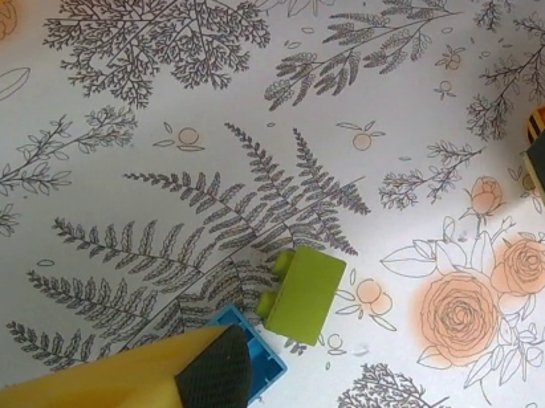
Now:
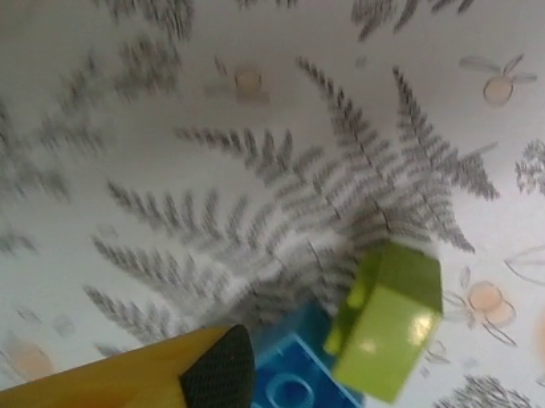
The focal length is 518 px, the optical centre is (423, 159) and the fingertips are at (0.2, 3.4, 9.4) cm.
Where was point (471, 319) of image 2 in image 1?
[360, 311]
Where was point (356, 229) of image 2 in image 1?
[268, 243]
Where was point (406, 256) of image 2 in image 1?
[312, 254]
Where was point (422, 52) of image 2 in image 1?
[311, 118]
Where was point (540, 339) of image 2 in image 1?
[413, 323]
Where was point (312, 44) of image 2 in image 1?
[236, 113]
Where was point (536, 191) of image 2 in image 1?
[394, 207]
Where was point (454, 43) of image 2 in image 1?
[332, 113]
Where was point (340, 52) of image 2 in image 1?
[256, 118]
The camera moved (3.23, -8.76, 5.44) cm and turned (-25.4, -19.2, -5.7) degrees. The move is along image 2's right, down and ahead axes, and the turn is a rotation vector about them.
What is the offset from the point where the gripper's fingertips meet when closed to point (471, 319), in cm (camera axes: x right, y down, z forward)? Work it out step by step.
Match in image 1: (360, 311)
Lens distortion: small
Without the rotation = (360, 311) rotated by (25.4, 19.2, 5.7) degrees = (535, 77)
Disparity in y = 77 - 319 = -242 px
Pixels from centre = 77 - 159 = -82 px
Depth = (focal length · move down - pixels from centre · move ahead) / disparity = (518 · (-8.76) - (-82) · 5.44) / (-242) = (-4537.68 - (-446.08)) / (-242) = -4091.6 / (-242) = 16.9 cm
Right of the camera = (x - centre x) · depth / focal length = (471 - 423) · 16.9 / 518 = 1.6 cm
Down from the camera = (y - centre y) · depth / focal length = (319 - 159) · 16.9 / 518 = 5.2 cm
Offset = (right, down, depth) - fingertips = (1.6, 5.2, 16.9) - (0.2, 3.4, 9.4) = (1.4, 1.8, 7.5) cm
Between the fingers? no
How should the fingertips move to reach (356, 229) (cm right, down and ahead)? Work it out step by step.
Match in image 1: (268, 243)
Lens distortion: small
Without the rotation = (268, 243) rotated by (25.4, 19.2, 5.7) degrees = (451, 1)
Disparity in y = 1 - 229 = -228 px
Pixels from centre = 1 - 159 = -158 px
Depth = (focal length · move down - pixels from centre · move ahead) / disparity = (518 · (-8.76) - (-158) · 5.44) / (-228) = (-4537.68 - (-859.52)) / (-228) = -3678.16 / (-228) = 16.1 cm
Right of the camera = (x - centre x) · depth / focal length = (356 - 423) · 16.1 / 518 = -2.1 cm
Down from the camera = (y - centre y) · depth / focal length = (229 - 159) · 16.1 / 518 = 2.2 cm
Offset = (right, down, depth) - fingertips = (-2.1, 2.2, 16.1) - (0.2, 3.4, 9.4) = (-2.3, -1.2, 6.7) cm
Between the fingers? no
